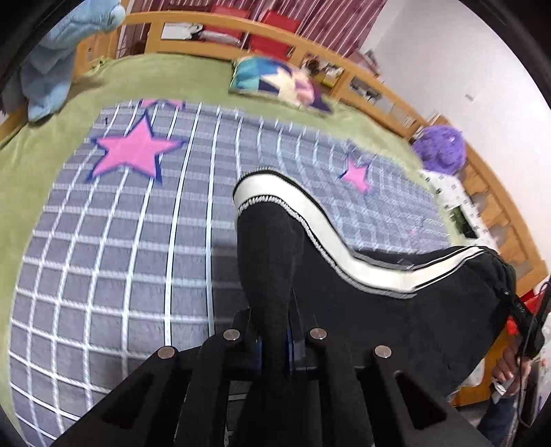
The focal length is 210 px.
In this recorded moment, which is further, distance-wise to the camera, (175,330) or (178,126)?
(178,126)

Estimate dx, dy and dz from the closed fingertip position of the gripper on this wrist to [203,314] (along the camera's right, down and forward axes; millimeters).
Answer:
(-67, 39, 61)

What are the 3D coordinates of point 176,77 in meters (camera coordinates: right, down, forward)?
(-0.309, -0.519, 0.482)

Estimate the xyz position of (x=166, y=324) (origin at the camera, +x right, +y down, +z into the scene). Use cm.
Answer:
(-10.0, 8.0, 17.0)

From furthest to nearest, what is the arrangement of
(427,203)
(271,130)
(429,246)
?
(427,203) → (429,246) → (271,130)

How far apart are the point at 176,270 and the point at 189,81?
24.31 inches

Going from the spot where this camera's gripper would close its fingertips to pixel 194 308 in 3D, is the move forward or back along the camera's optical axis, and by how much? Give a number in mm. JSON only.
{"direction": "forward", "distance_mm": 60}

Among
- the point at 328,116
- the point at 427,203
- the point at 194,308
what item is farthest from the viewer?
the point at 328,116

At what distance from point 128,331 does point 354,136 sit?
84.5 cm

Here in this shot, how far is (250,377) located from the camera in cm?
6.5

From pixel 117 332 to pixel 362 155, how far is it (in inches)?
26.63

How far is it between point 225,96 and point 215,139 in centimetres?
27.3

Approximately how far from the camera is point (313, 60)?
1325 mm

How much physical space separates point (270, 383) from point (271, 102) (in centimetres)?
69.9

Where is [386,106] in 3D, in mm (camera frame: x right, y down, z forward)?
(1102, -1289, 1533)

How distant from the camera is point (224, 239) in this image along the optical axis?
0.25 meters

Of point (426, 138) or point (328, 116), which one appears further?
point (426, 138)

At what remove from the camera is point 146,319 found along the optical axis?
164mm

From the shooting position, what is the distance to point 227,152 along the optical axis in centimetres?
34.3

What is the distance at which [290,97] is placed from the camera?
0.58 metres

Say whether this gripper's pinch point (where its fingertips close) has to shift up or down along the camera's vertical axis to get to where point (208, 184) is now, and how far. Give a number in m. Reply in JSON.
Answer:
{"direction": "up", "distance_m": 0.113}

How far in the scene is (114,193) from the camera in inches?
8.55

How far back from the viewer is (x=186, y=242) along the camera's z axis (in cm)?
22.7

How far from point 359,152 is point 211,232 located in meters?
0.53

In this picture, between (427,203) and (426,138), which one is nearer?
(427,203)

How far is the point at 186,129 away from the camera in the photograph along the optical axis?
1.086 ft

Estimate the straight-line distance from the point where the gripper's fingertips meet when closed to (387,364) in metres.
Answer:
0.09
